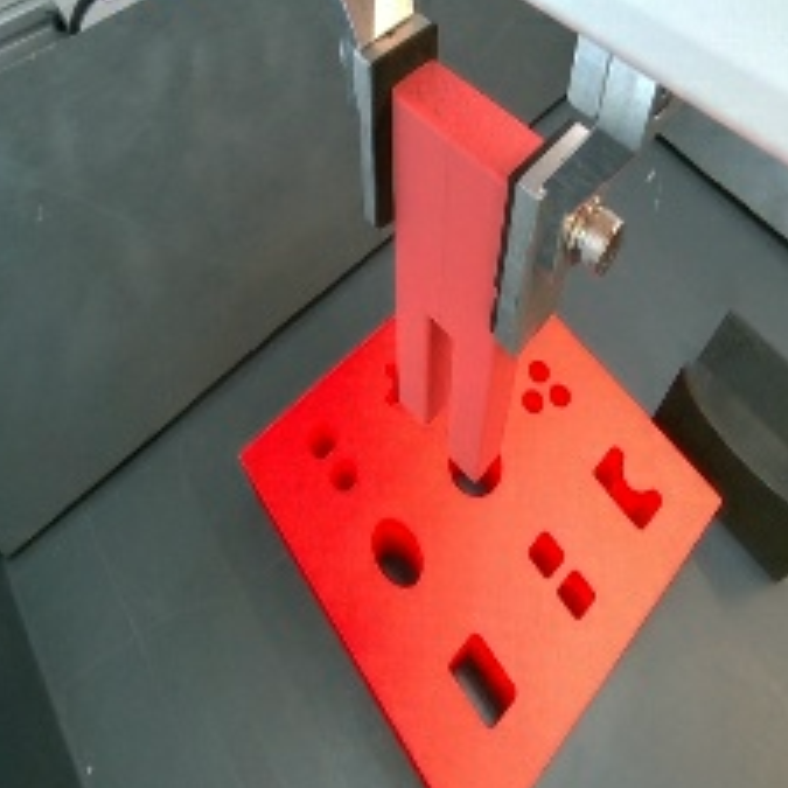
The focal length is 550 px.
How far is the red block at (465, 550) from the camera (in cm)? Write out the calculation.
Actual size ~ 22.9 cm
Edges: (352, 653), (632, 399)
Size in the image = sqrt((632 - 352)**2 + (653 - 399)**2) = 378 px
Depth = focal length * actual size / size in the image = 550 * 22.9 / 378 = 33.3 cm
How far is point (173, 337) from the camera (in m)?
0.42
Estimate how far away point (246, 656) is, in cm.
36.1
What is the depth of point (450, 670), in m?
0.33
